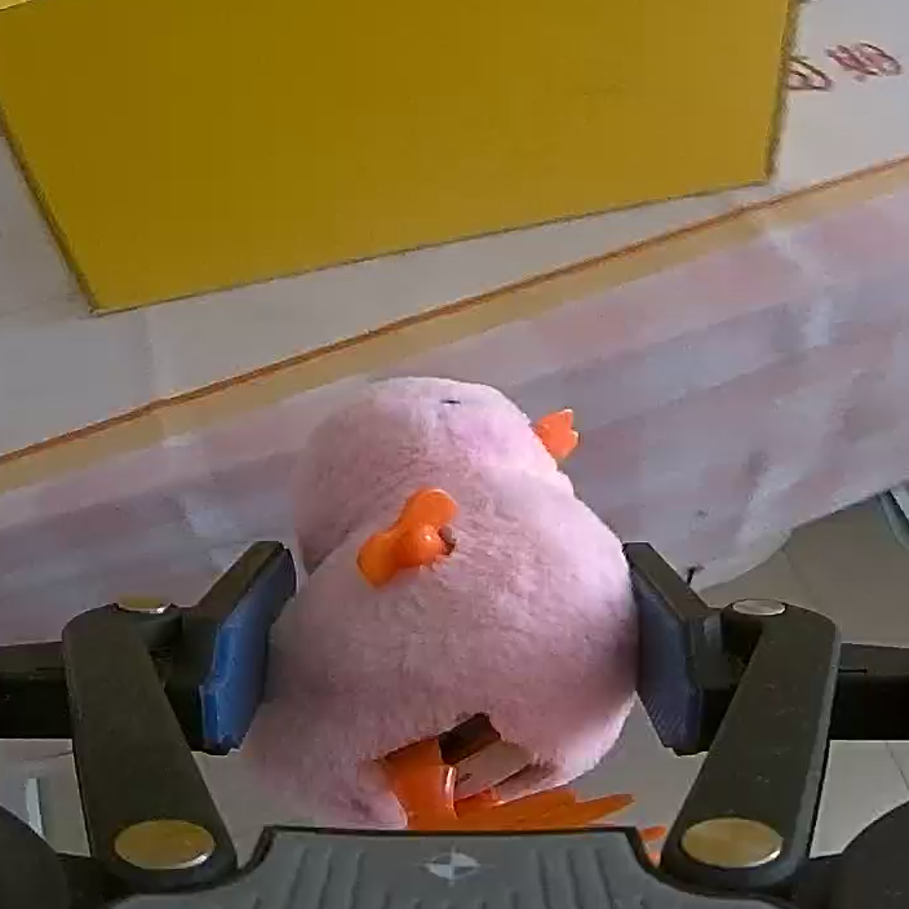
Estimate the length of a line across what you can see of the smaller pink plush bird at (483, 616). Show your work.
Physical size: about 4.2 cm
Edges: (297, 584), (636, 644)
Size in the image = sqrt((636 - 297)^2 + (644 - 584)^2) = 344 px
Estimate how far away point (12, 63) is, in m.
0.237
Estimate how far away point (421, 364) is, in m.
0.289
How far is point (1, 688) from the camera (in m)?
0.082
